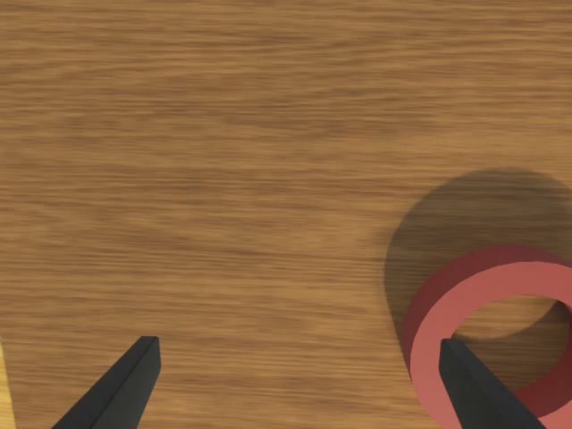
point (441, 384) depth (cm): 24
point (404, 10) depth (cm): 21
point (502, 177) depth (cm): 23
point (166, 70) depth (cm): 23
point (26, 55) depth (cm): 23
